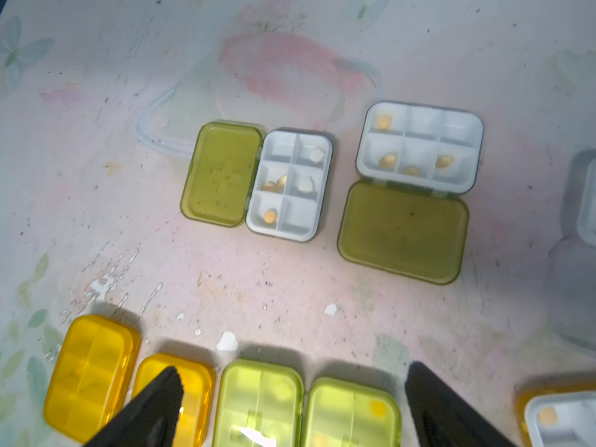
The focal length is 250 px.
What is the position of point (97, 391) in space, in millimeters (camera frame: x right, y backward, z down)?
(-185, -218, 145)

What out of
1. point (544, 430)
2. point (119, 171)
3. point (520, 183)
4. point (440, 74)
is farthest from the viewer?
point (119, 171)

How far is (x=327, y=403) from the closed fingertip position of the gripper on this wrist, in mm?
128

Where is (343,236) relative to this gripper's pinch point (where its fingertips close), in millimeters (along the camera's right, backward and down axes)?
(46, -140, -41)

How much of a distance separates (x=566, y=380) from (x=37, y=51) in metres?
0.676

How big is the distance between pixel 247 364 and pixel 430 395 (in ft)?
0.550

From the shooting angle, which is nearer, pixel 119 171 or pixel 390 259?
pixel 390 259

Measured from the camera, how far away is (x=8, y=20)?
0.363m

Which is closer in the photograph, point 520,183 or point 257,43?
point 520,183

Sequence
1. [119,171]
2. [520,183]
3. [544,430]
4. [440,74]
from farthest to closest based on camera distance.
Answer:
[119,171] > [440,74] > [520,183] > [544,430]

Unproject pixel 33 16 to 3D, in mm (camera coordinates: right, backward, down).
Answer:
(-391, -357, -285)

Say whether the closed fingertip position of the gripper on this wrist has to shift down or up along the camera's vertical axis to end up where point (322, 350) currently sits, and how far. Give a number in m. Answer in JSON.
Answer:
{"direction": "down", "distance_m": 0.050}

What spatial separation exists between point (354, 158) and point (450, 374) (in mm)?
188

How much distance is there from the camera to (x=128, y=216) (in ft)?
0.892

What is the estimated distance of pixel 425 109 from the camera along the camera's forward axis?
23.6cm

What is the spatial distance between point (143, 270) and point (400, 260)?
0.841ft

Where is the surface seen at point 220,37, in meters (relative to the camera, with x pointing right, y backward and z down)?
(-0.093, -0.301, -0.208)

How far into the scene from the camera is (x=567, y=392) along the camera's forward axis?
7.29 inches

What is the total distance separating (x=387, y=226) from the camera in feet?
0.755

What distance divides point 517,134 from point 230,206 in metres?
0.269

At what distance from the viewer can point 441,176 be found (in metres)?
0.225

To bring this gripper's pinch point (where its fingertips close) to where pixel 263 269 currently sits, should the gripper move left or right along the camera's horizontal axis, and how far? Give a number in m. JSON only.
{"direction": "left", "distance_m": 0.030}

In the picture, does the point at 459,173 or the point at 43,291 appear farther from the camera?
the point at 43,291

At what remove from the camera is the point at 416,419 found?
87mm

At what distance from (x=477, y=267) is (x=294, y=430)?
192 mm

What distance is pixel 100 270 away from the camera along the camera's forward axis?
0.867 feet

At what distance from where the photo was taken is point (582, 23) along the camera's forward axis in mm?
245
